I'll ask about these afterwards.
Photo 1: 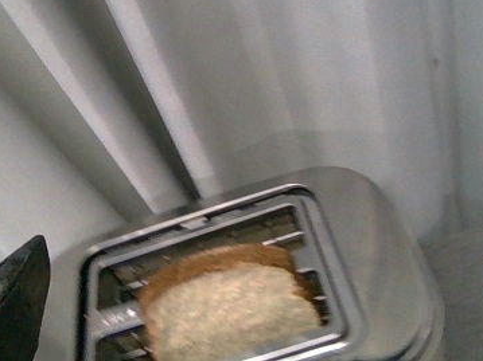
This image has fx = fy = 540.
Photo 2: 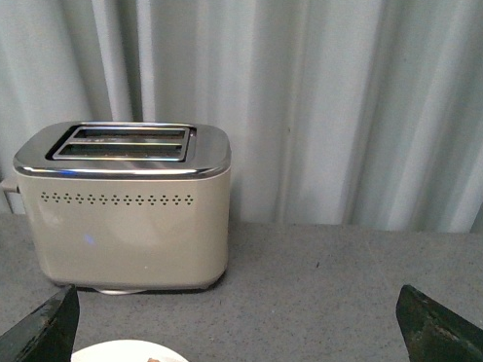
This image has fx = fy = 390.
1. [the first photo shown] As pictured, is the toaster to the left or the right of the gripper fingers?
right
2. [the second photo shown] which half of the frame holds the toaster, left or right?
left
